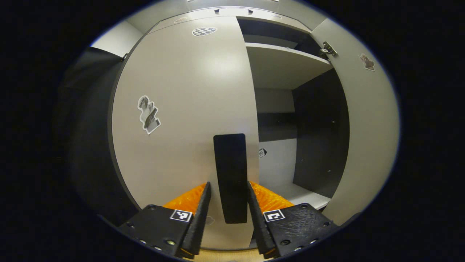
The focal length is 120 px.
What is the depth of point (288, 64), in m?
0.219
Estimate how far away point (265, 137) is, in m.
0.421
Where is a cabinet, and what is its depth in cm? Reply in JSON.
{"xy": [287, 65], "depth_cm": 22.6}
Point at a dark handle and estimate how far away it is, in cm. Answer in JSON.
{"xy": [229, 178], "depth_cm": 13.8}
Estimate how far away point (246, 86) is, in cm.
14.6
